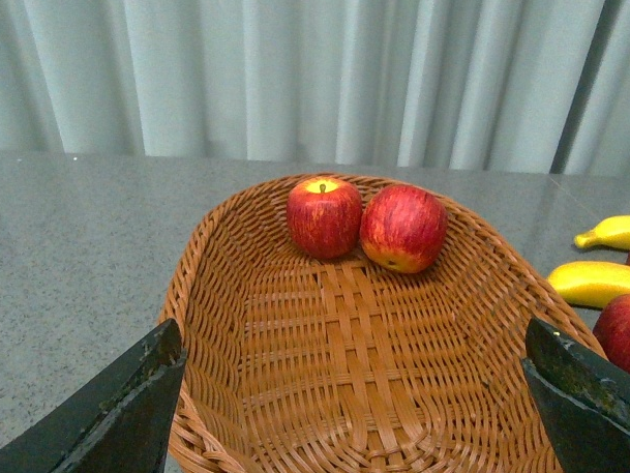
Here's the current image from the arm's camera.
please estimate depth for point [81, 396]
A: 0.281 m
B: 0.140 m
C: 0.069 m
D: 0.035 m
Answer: C
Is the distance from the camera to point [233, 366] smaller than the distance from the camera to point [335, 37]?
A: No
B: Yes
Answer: B
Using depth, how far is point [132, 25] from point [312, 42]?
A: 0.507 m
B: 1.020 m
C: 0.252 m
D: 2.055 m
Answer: C
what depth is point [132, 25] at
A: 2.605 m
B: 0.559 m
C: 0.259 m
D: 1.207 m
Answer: B
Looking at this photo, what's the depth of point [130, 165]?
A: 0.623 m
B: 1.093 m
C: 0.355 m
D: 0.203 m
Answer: A
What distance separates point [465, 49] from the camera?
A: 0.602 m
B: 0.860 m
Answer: A
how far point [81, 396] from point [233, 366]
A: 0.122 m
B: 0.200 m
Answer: B
